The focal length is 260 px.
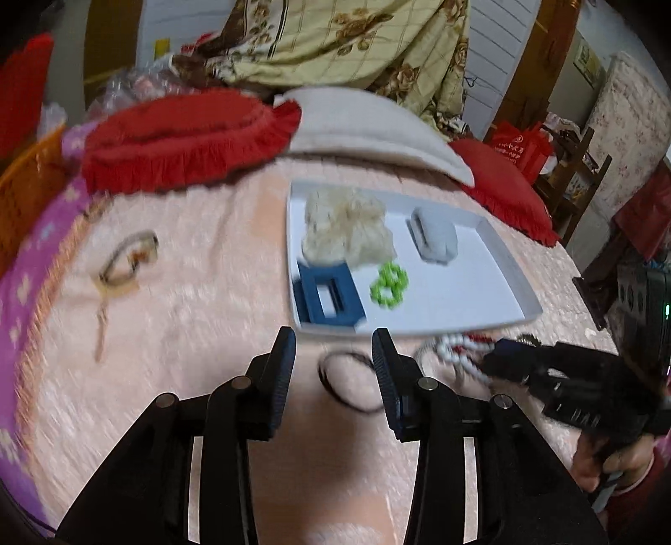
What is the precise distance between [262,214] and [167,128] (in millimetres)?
188

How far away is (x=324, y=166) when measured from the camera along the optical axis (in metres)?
0.421

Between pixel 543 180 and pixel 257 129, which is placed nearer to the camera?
pixel 257 129

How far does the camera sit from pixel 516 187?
0.490m

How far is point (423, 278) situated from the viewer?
294 mm

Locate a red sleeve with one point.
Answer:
[642, 488]

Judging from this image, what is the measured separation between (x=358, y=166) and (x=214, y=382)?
422mm

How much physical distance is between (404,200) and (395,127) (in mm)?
167

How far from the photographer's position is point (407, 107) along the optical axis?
2.806 ft

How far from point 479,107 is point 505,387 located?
4.572 feet

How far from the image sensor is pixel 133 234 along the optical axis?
23.2 cm

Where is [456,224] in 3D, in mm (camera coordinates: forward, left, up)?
(402, -215, 86)

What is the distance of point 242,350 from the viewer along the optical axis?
191mm

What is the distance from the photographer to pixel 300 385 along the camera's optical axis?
0.185 meters

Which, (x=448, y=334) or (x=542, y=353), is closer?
(x=542, y=353)

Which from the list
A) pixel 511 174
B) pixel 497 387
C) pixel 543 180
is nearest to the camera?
pixel 497 387

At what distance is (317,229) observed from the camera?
267mm

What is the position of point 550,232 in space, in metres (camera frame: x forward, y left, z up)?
(0.500, -0.587, 0.112)
